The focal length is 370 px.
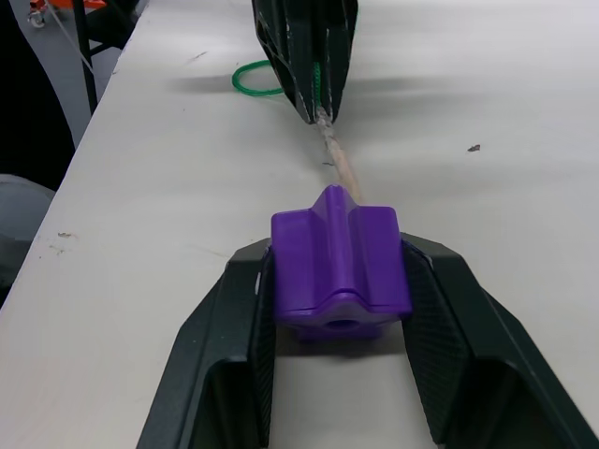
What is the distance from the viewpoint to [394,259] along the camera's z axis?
0.084 meters

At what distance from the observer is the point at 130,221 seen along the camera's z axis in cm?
11.7

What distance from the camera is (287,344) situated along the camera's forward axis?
93 mm

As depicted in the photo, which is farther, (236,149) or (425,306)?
(236,149)

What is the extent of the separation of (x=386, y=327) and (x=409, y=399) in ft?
0.056

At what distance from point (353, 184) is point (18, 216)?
0.851ft

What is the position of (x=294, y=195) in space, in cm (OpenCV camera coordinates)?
(-0.2, -0.9, 12.6)

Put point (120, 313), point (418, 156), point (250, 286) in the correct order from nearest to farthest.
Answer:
point (250, 286)
point (120, 313)
point (418, 156)

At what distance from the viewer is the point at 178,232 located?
0.376ft

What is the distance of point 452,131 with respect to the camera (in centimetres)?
15.4

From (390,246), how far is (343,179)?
1.75 inches

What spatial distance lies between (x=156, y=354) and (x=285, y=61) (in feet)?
0.315

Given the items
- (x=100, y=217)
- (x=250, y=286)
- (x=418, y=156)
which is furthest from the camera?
(x=418, y=156)

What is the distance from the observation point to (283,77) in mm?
136

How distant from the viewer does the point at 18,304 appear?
9.8cm

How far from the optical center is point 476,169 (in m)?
0.138

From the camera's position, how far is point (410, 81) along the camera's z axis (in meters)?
0.179

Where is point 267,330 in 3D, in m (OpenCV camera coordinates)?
(-0.006, 0.021, 0.072)

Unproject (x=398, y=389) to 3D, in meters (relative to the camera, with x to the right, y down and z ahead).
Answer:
(0.023, 0.039, 0.085)

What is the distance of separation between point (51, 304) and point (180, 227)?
0.131 feet

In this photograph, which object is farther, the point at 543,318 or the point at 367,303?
the point at 543,318

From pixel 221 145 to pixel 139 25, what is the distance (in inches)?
5.14

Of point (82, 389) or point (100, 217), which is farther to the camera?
point (100, 217)
